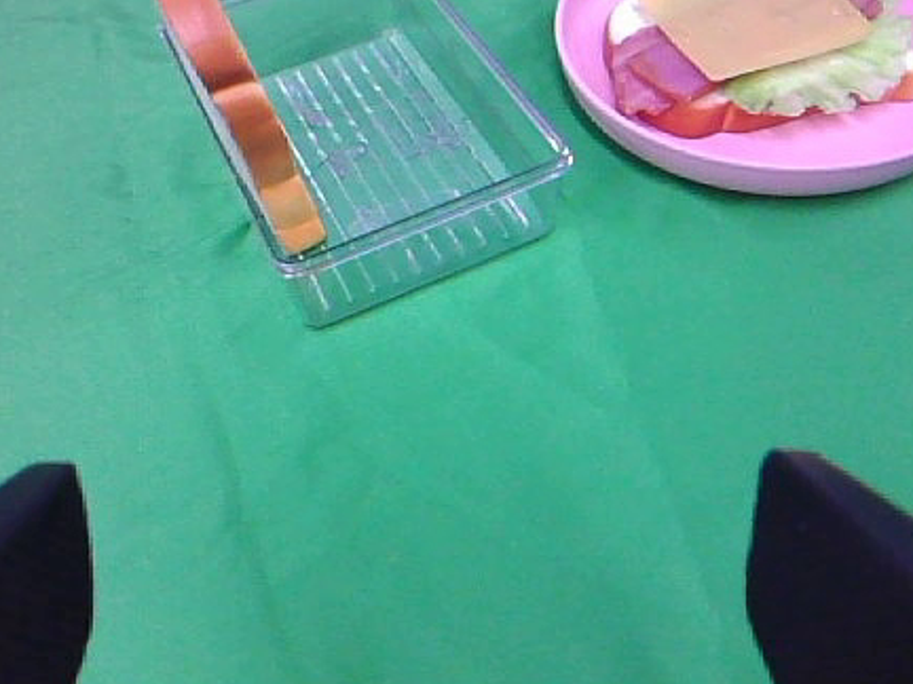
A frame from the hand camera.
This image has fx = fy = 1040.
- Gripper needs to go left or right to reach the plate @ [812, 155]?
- Right
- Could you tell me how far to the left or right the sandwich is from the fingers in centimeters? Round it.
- 17cm to the right
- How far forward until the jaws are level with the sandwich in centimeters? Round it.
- 39cm
